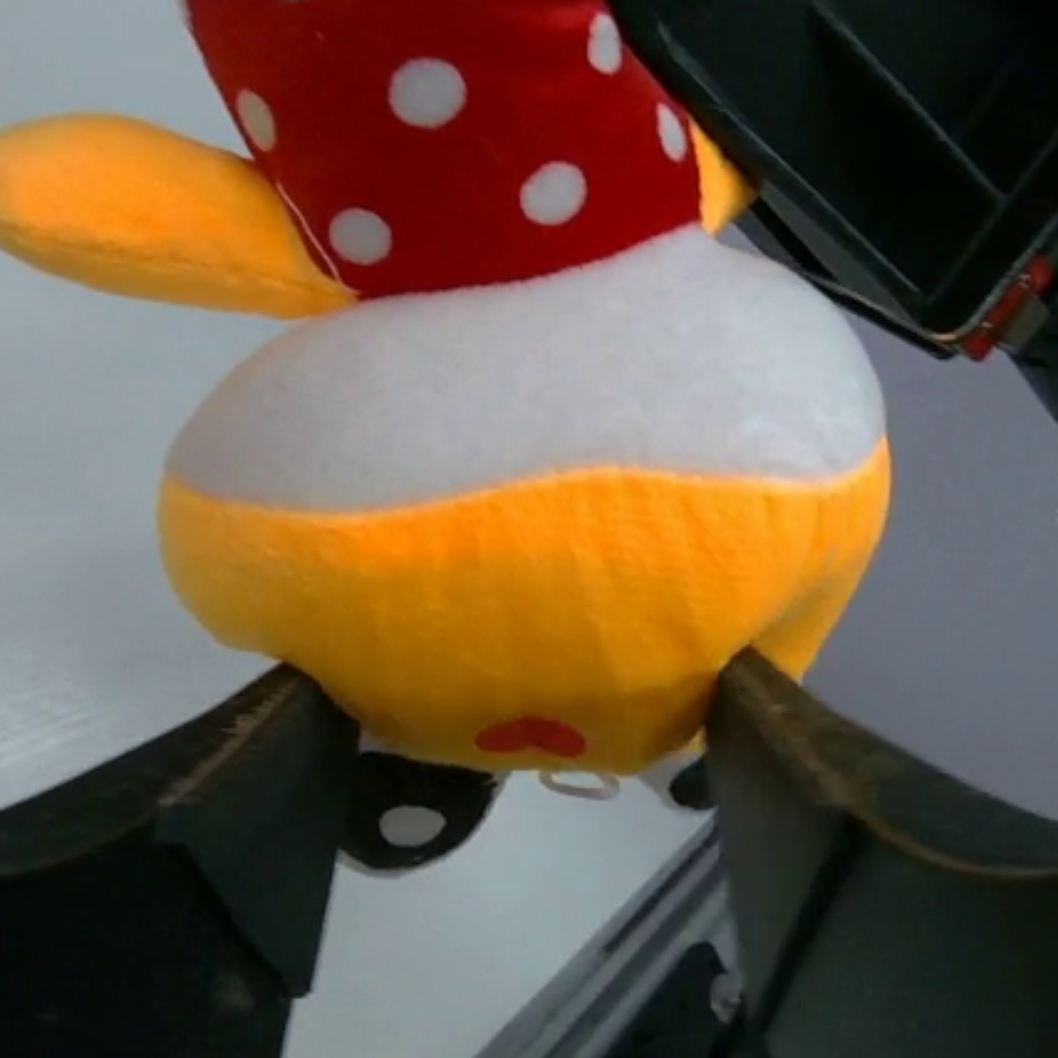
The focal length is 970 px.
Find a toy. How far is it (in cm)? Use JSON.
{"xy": [563, 457], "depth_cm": 11.6}
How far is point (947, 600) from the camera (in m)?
0.665
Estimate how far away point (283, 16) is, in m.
0.114
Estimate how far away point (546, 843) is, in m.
0.540
